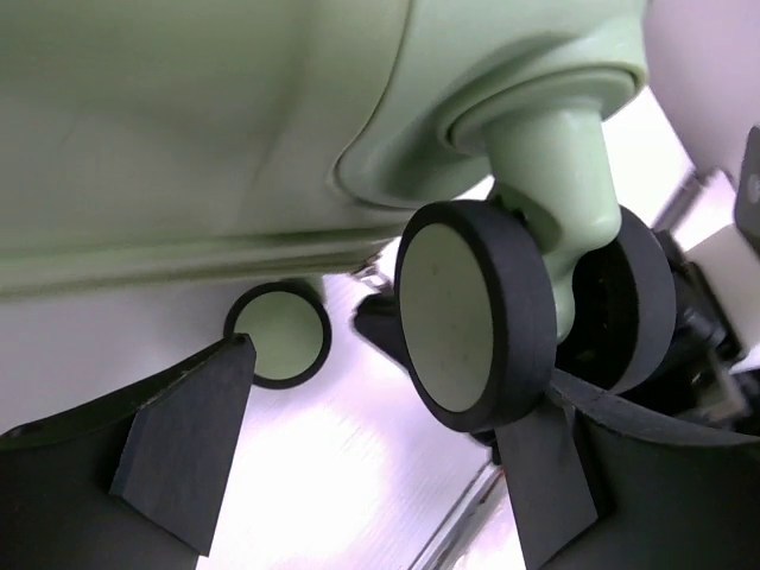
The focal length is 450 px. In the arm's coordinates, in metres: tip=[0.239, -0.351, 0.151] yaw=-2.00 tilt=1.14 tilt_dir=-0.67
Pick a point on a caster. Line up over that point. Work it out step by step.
Caster: pixel (283, 317)
Where the gripper would land: (358, 335)
Gap right in the picture ~ 0.009 m, ignoring height (the point only appears left of the landing spot because of the viewpoint)
Gap up in the picture ~ 0.021 m
Picture right, in the arm's axes = (cos(yaw), sin(yaw)) = (cos(-2.00), sin(-2.00)) = (-0.416, -0.909)
Picture up, in the arm's axes = (-sin(yaw), cos(yaw)) = (0.909, -0.416)
Move = gap right * picture right + gap up * picture up = 0.009 * (-0.416, -0.909) + 0.021 * (0.909, -0.416) = (0.015, -0.017) m
Target = tip + move = (0.239, -0.351) + (0.015, -0.017) = (0.254, -0.368) m
Distance to move = sqrt(0.015**2 + (-0.017)**2) = 0.023 m
Lined up before moving (within 0.02 m)? 0.023 >= 0.02, so no
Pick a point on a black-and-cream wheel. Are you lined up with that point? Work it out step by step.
Black-and-cream wheel: pixel (619, 339)
Where the gripper would land: (358, 335)
Gap right in the picture ~ 0.068 m
Gap up in the picture ~ -0.003 m
Picture right, in the arm's axes = (cos(yaw), sin(yaw)) = (cos(-2.00), sin(-2.00)) = (-0.416, -0.909)
Picture up, in the arm's axes = (-sin(yaw), cos(yaw)) = (0.909, -0.416)
Move = gap right * picture right + gap up * picture up = 0.068 * (-0.416, -0.909) + (-0.003) * (0.909, -0.416) = (-0.031, -0.061) m
Target = tip + move = (0.239, -0.351) + (-0.031, -0.061) = (0.208, -0.412) m
Distance to move = sqrt((-0.031)**2 + (-0.061)**2) = 0.068 m
Lined up (within 0.02 m)? 0.068 >= 0.02, so no
